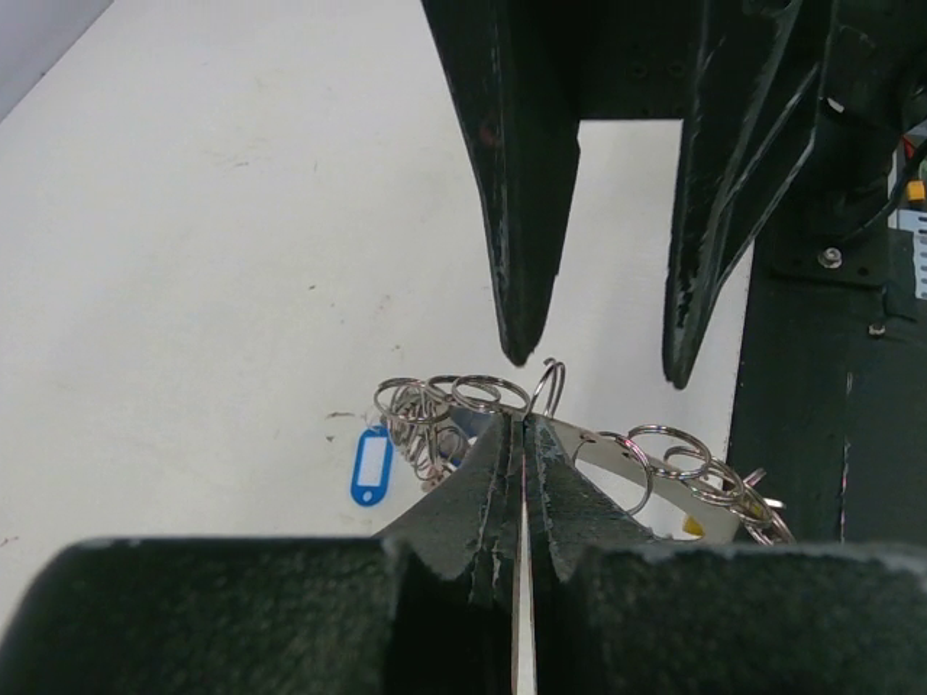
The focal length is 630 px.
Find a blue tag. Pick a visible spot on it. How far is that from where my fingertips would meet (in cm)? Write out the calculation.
Where the fingertips would meet: at (524, 432), depth: about 14.9 cm
Blue tag: at (375, 452), depth: about 38.1 cm
Forward = object depth - fingertip depth = 38.1 - 14.9 = 23.2 cm
Right of the fingertips: about -9.3 cm
Down from the fingertips: about 4.1 cm
Distance = sqrt(forward^2 + right^2 + down^2) = sqrt(23.2^2 + (-9.3)^2 + 4.1^2) = 25.3 cm
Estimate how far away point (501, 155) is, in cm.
13.7
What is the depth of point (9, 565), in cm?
37.7
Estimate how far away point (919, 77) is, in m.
0.317
